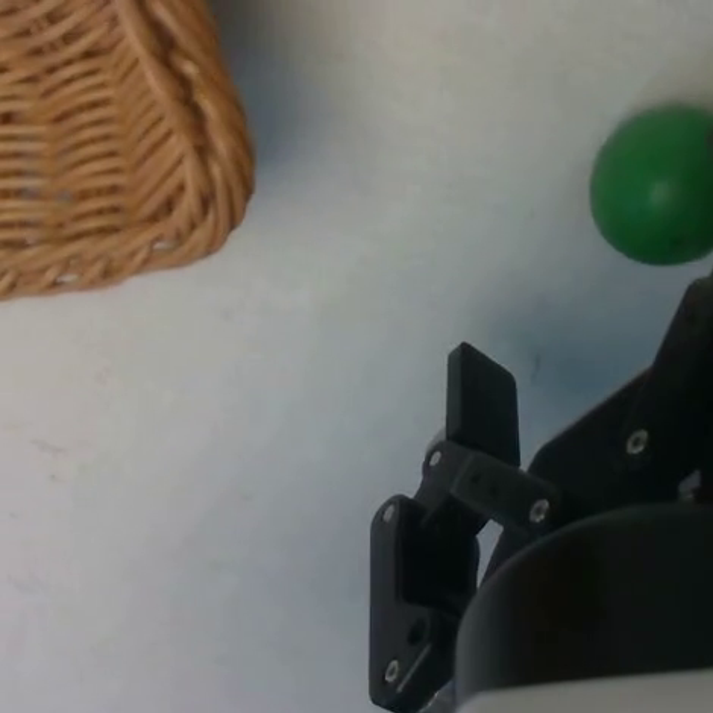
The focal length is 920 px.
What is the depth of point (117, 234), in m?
0.22
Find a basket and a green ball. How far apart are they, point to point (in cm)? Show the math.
Basket: pixel (126, 150), depth ≈ 22.6 cm
Green ball: pixel (662, 208), depth ≈ 24.4 cm
Difference in the image plane ≈ 13.4 cm
Depth difference = 24.4 − 22.6 = 1.8 cm
Straight-line distance = √(difference in the image plane² + depth difference²) = √(13.4² + 1.8²) = 13.5 cm
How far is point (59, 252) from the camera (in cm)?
21.8
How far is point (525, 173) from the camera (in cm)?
27.9
